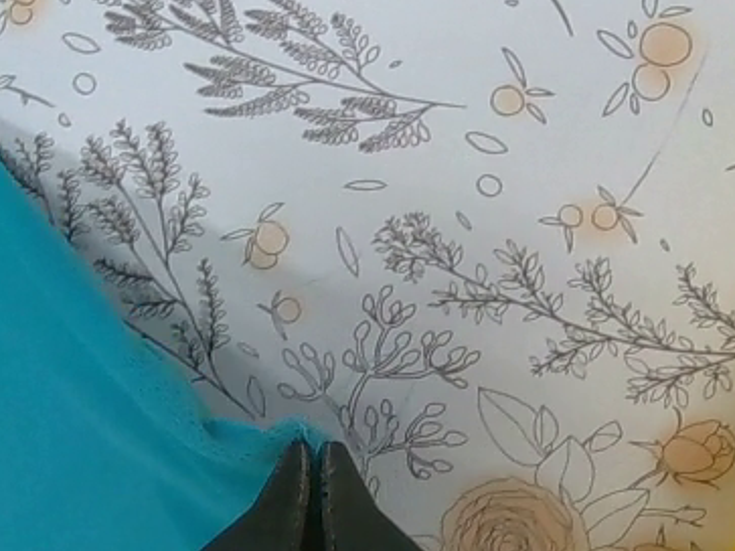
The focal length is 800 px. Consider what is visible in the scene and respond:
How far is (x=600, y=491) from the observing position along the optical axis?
214mm

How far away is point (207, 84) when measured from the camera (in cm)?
22.5

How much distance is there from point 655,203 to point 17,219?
17.4 cm

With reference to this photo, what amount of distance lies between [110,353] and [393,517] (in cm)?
9.1

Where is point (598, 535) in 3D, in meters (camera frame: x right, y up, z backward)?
(0.063, -0.071, -0.213)

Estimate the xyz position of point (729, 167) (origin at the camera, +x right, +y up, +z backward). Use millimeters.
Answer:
(94, 28, -215)

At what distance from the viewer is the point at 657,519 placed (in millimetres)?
212

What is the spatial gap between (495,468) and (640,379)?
4.5 cm

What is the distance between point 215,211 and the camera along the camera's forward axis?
223 millimetres

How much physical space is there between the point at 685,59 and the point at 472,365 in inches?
3.79

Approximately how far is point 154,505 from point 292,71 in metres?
0.127

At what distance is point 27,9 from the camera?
0.229 m

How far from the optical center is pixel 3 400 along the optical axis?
0.222 meters

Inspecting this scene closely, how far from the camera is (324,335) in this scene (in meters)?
0.220

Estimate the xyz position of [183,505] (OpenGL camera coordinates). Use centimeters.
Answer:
(-5.2, -6.5, -21.6)

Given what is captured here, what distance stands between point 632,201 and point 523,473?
3.06 inches

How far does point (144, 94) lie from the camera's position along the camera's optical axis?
226 millimetres

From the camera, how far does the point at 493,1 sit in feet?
0.723
